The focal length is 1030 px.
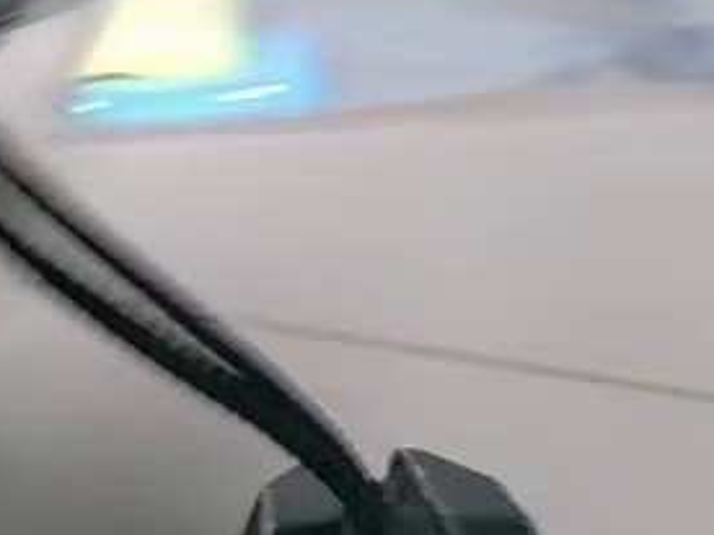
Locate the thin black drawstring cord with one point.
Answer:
(112,306)

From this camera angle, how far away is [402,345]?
0.218 m

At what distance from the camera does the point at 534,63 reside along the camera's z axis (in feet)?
1.237

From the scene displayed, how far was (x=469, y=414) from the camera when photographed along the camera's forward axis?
0.197 metres

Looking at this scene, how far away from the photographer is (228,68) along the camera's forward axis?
34.1 cm
